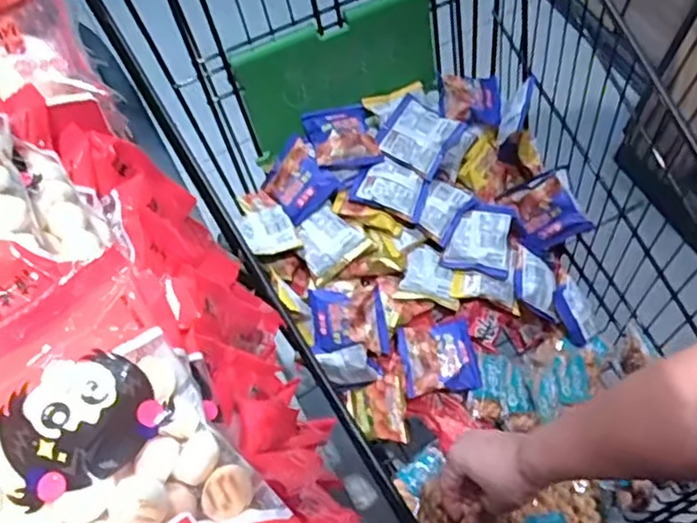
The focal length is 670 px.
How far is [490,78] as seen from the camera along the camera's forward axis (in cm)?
90.2

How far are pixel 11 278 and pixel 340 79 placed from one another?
685 mm

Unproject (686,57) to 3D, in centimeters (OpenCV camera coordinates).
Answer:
(55.0, -33.3, 109.3)

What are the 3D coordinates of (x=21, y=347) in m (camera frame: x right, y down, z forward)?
(-0.092, 0.024, 0.189)

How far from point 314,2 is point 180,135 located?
0.221 m

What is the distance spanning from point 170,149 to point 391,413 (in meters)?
0.397

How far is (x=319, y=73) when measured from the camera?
82.4 cm

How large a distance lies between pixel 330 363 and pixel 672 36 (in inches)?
44.96

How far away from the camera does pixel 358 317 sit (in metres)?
0.807

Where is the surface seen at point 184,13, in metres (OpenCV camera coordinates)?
(-0.175, -0.265, 0.717)

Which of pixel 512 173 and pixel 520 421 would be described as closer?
pixel 520 421

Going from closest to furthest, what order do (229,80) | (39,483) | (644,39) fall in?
1. (39,483)
2. (229,80)
3. (644,39)

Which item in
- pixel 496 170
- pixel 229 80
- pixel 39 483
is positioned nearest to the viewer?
pixel 39 483

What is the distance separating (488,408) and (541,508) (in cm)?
13.1

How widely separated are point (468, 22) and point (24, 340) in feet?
2.576

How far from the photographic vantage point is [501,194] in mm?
861

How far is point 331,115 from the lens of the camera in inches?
33.21

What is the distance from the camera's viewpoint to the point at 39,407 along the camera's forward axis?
0.180 meters

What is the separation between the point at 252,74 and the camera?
788mm

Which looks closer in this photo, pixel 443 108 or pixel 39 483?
pixel 39 483

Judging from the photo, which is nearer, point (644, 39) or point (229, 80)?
point (229, 80)

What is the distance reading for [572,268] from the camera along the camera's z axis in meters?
0.899

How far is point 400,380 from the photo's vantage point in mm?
794
